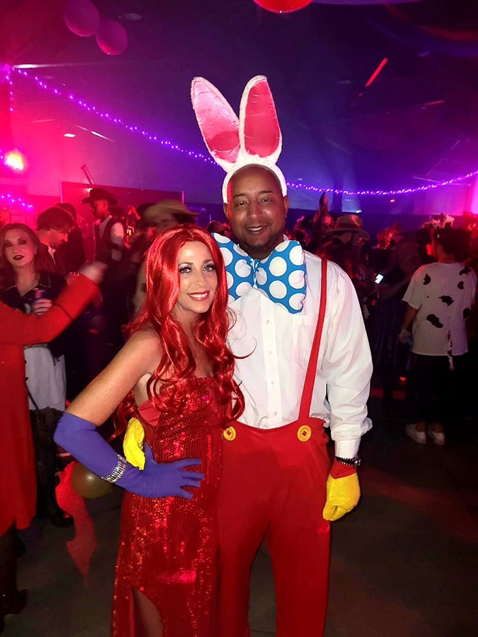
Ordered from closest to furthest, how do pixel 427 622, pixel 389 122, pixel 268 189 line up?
pixel 268 189
pixel 427 622
pixel 389 122

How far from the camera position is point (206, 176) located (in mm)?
8727

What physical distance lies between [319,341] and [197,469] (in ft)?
1.89

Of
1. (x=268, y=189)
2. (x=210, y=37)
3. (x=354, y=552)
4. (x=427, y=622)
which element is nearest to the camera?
(x=268, y=189)

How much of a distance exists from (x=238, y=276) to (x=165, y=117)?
23.4ft

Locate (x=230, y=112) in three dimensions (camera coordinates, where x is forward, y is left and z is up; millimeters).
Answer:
(1536, 32, 746)

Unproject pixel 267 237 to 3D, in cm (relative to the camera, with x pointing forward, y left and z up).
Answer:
(145, -10, 27)

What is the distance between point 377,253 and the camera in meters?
6.14

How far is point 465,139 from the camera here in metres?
9.87

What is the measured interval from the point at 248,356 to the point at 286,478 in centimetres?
43

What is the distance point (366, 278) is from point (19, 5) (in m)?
4.74

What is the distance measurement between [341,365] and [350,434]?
0.24 meters

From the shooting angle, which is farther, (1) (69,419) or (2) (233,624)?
(2) (233,624)

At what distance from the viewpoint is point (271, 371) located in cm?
146

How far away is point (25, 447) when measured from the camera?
2.03 meters

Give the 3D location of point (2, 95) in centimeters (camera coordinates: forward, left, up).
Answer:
(493, 274, 258)

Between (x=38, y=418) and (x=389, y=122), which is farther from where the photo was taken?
(x=389, y=122)

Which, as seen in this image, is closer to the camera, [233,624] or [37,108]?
[233,624]

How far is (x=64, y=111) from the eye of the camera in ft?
23.0

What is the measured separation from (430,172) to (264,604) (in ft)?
38.5

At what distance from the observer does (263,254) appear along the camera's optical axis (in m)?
1.49

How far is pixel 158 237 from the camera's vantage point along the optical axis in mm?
1366

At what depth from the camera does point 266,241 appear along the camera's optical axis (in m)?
1.45
